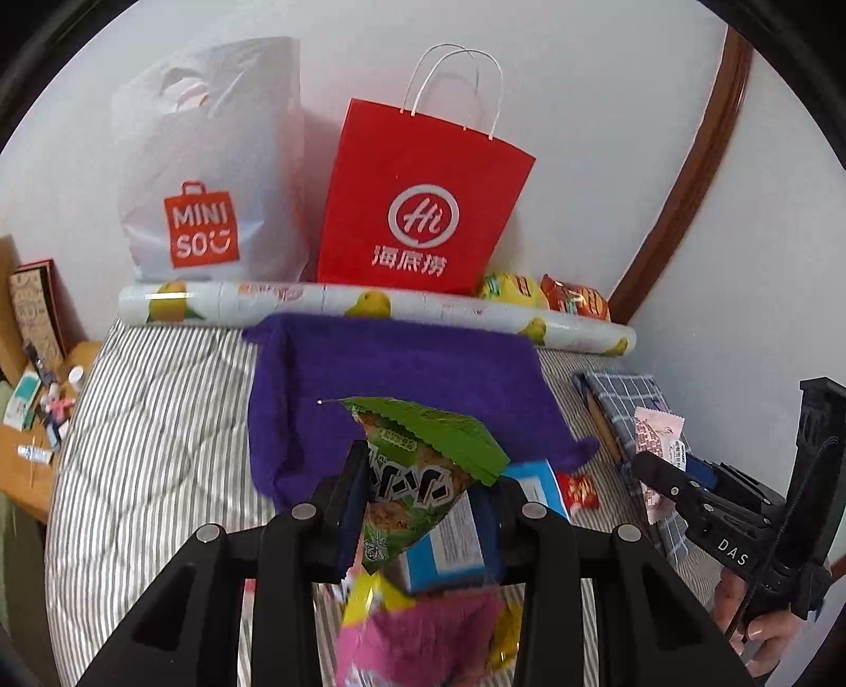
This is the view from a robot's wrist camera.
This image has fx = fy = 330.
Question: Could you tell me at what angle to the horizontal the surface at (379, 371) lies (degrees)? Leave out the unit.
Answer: 2

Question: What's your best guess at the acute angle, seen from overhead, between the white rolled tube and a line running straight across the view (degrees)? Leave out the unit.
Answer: 13

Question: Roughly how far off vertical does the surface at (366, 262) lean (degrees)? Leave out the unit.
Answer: 0

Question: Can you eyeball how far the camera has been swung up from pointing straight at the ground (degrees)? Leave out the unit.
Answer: 51

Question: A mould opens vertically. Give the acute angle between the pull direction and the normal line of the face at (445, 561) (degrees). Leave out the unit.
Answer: 4

